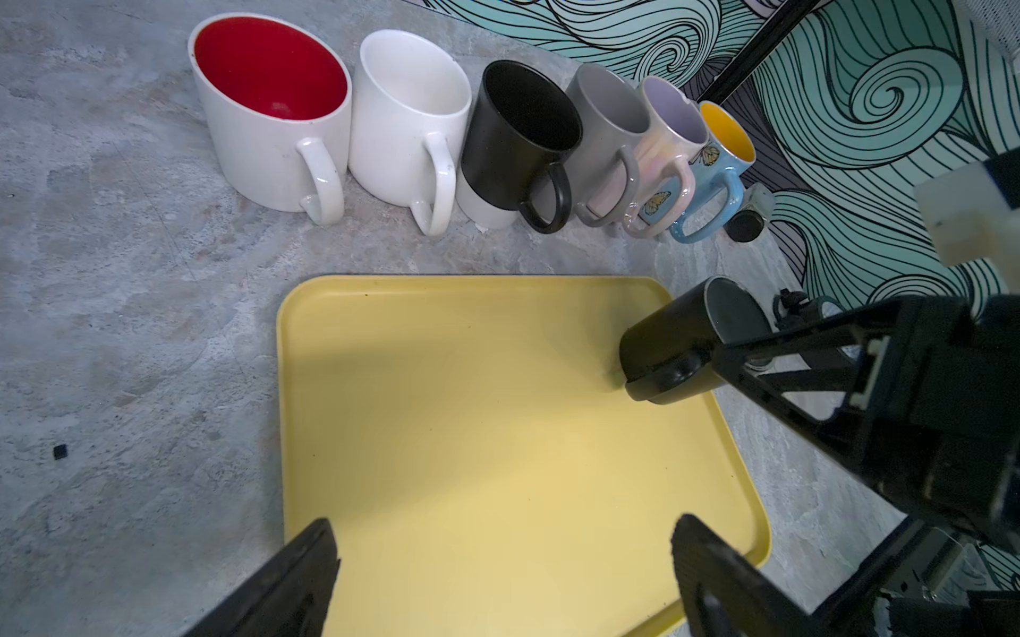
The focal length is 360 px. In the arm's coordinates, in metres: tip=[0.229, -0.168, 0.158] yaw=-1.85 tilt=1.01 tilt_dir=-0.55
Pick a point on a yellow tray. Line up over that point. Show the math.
Yellow tray: at (504, 487)
Where the gripper would land: (401, 533)
Error right in the image: about 0.069 m
Error up in the image: about 0.026 m
Image right, in the arm's axes = (cos(yaw), sin(yaw)) = (cos(-1.85), sin(-1.85)) = (-0.276, -0.961)
Image up, in the arm's axes = (-sin(yaw), cos(yaw)) = (0.961, -0.276)
Move = error right * image right + error up * image up = 0.069 * (-0.276, -0.961) + 0.026 * (0.961, -0.276) = (0.006, -0.073) m
Target = tip + move = (0.229, -0.168) + (0.006, -0.073) = (0.235, -0.241) m
Length of the move = sqrt(0.006^2 + (-0.073)^2) = 0.073 m
Lined up before the move (within 0.02 m)? 0.073 >= 0.02, so no
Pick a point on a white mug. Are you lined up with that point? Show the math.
White mug: at (271, 76)
Where the gripper would land: (401, 533)
Error right in the image: about -0.128 m
Error up in the image: about 0.259 m
Image right, in the arm's axes = (cos(yaw), sin(yaw)) = (cos(-1.85), sin(-1.85)) = (-0.276, -0.961)
Image up, in the arm's axes = (-sin(yaw), cos(yaw)) = (0.961, -0.276)
Move = error right * image right + error up * image up = -0.128 * (-0.276, -0.961) + 0.259 * (0.961, -0.276) = (0.284, 0.052) m
Target = tip + move = (0.229, -0.168) + (0.284, 0.052) = (0.513, -0.116) m
Length of the move = sqrt(0.284^2 + 0.052^2) = 0.289 m
Lined up (within 0.02 m)? 0.289 >= 0.02, so no
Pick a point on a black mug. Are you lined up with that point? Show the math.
Black mug: at (671, 335)
Where the gripper would land: (401, 533)
Error right in the image: about 0.197 m
Error up in the image: about 0.136 m
Image right, in the arm's axes = (cos(yaw), sin(yaw)) = (cos(-1.85), sin(-1.85)) = (-0.276, -0.961)
Image up, in the arm's axes = (-sin(yaw), cos(yaw)) = (0.961, -0.276)
Move = error right * image right + error up * image up = 0.197 * (-0.276, -0.961) + 0.136 * (0.961, -0.276) = (0.076, -0.227) m
Target = tip + move = (0.229, -0.168) + (0.076, -0.227) = (0.305, -0.395) m
Length of the move = sqrt(0.076^2 + (-0.227)^2) = 0.239 m
Lined up (within 0.02 m)? 0.239 >= 0.02, so no
